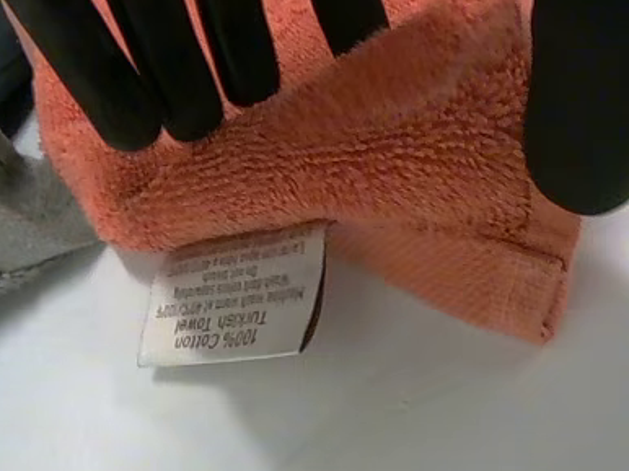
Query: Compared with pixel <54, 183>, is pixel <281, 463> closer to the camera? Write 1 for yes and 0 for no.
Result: 1
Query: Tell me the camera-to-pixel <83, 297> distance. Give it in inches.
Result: approximately 7.6 inches
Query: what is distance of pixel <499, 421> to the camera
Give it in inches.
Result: approximately 4.6 inches
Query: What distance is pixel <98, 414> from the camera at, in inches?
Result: approximately 6.4 inches
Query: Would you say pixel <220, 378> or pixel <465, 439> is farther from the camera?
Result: pixel <220, 378>
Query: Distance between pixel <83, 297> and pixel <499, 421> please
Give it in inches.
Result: approximately 5.0 inches
